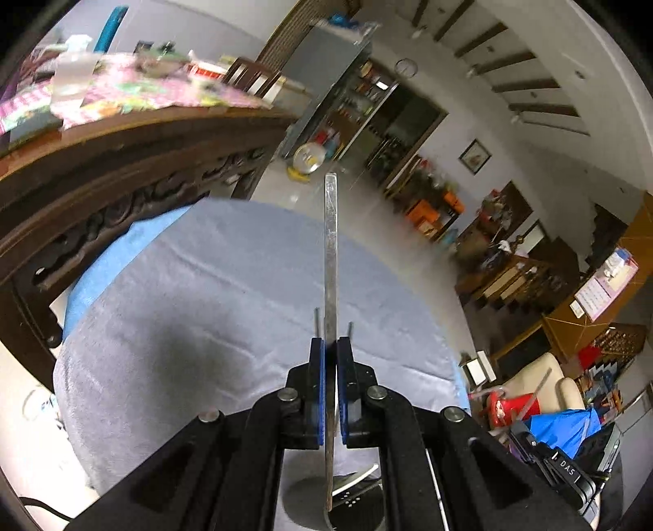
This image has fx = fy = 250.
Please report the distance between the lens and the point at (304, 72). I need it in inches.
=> About 81.8in.
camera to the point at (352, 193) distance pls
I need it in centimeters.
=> About 342.0cm.
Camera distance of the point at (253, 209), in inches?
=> About 23.3in.
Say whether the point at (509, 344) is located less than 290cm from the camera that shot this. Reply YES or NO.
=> YES.
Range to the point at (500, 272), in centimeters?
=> About 281.3cm.
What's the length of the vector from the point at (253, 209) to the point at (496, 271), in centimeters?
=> About 340.2cm.
